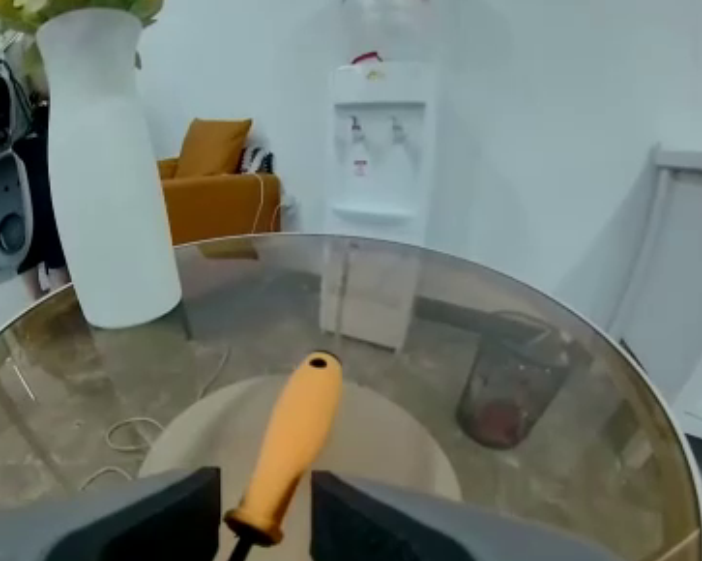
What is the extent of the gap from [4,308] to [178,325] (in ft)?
6.44

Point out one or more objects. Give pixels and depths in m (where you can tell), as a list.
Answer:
- orange-handled screwdriver (291, 432)
- tall white vase (118, 184): 0.160 m

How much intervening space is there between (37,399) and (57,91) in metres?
0.22

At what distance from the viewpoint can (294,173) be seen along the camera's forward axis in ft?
4.11

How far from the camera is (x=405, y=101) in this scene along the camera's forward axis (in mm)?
748

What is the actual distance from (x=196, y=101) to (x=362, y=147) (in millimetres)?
1070

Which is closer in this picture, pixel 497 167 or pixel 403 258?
pixel 403 258

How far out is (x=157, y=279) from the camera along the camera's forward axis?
0.653 feet

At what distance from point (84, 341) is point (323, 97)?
1219 mm

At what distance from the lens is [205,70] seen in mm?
1203

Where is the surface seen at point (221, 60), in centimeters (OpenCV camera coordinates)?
(-54.1, -107.9, 116.4)

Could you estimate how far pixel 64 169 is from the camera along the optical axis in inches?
5.46

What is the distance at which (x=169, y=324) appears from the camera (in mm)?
214

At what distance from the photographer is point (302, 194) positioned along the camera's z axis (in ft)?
4.17

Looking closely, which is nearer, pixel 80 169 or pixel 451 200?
pixel 80 169

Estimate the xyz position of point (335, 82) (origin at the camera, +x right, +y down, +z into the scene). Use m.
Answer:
(-0.017, -0.561, 0.776)

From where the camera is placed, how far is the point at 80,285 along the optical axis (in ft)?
0.56
